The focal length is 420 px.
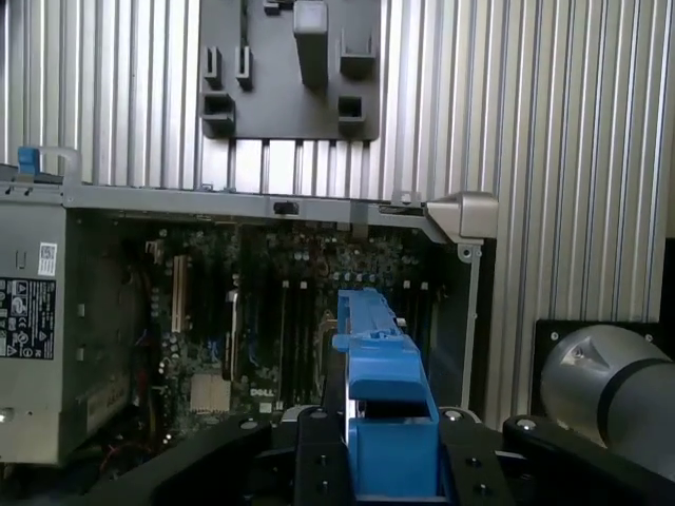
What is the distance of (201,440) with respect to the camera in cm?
10.1

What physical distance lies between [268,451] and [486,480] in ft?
0.174

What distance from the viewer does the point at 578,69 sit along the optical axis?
1.672ft

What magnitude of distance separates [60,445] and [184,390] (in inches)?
5.94

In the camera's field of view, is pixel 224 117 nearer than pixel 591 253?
Yes

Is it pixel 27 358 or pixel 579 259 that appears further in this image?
pixel 579 259

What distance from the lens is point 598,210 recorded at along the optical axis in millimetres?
513

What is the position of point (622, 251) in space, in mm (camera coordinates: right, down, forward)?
(356, -9, 515)

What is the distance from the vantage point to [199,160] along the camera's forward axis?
48.9 centimetres

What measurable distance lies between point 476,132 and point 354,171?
0.511 ft

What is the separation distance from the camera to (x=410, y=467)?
0.103 metres

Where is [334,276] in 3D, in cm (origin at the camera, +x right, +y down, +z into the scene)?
(-0.2, 2.0, 47.6)

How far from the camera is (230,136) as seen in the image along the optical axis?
1.599 feet

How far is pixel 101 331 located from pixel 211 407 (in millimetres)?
156

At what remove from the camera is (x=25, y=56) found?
0.479 metres

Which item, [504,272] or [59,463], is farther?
[504,272]

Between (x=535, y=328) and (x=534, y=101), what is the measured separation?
0.280m

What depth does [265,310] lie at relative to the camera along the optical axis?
47.6cm

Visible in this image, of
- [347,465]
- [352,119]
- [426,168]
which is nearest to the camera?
[347,465]

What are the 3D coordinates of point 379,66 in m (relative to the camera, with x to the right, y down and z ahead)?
(0.050, -0.226, 0.490)

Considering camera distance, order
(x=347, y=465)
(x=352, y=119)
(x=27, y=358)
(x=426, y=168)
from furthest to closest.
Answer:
1. (x=426, y=168)
2. (x=352, y=119)
3. (x=27, y=358)
4. (x=347, y=465)

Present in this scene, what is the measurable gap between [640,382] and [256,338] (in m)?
0.396

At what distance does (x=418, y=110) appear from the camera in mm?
503
